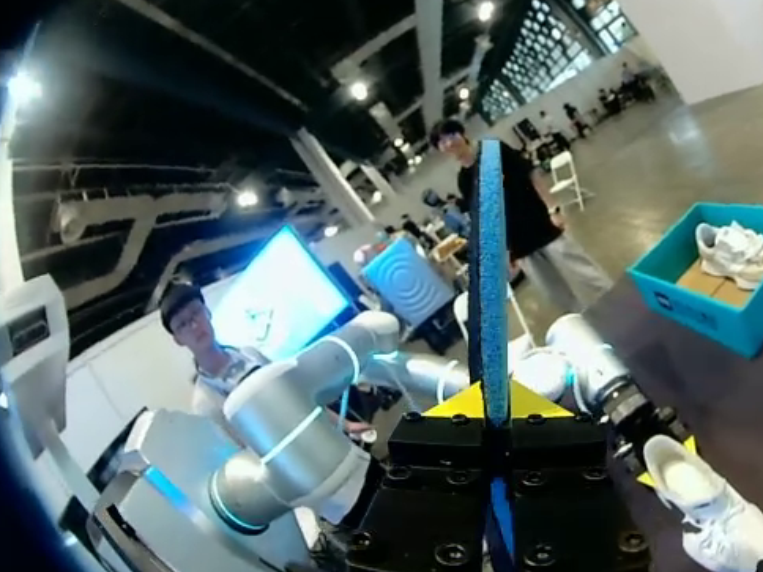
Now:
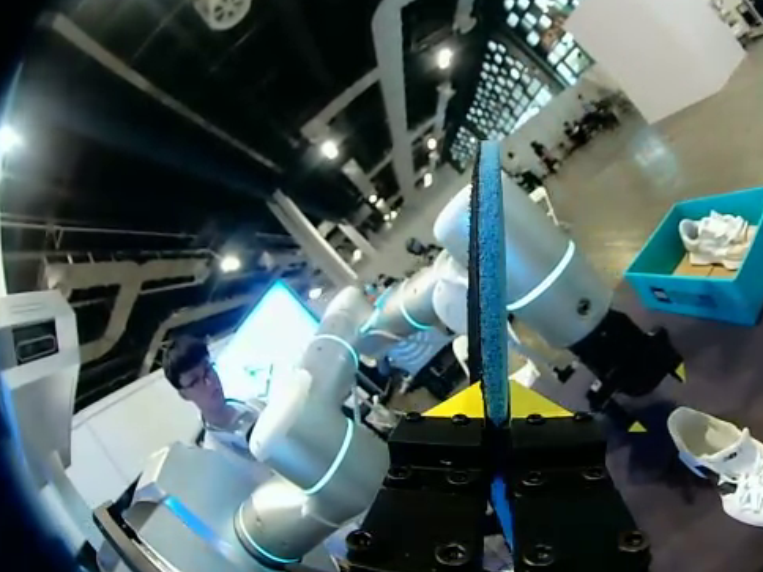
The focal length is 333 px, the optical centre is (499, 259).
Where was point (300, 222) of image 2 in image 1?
[322, 161]
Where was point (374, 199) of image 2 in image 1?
[400, 143]
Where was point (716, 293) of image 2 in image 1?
[720, 317]
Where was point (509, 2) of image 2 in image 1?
out of view
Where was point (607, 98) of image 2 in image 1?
[647, 71]
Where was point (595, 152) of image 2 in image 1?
[626, 123]
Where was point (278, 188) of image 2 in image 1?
[303, 125]
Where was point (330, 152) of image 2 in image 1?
[359, 93]
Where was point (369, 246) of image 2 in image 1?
[390, 189]
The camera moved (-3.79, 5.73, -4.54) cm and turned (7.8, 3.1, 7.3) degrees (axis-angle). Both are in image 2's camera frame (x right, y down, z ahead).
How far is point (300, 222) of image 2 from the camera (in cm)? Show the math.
Same point in image 1: (322, 161)
Lens distortion: too large to triangulate
Estimated depth ≈ 626.8 cm
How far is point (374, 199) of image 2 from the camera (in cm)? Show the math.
Same point in image 1: (400, 143)
Lens distortion: too large to triangulate
Estimated depth ≈ 770.5 cm
